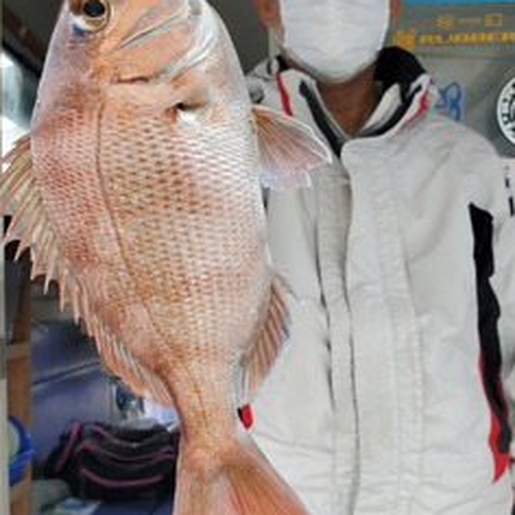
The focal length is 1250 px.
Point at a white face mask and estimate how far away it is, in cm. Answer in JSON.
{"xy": [334, 25], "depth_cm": 150.5}
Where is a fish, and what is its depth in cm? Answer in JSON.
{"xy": [169, 232], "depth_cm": 111.2}
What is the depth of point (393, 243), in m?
1.535
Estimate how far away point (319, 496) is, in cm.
151.4
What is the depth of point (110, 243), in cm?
111.2
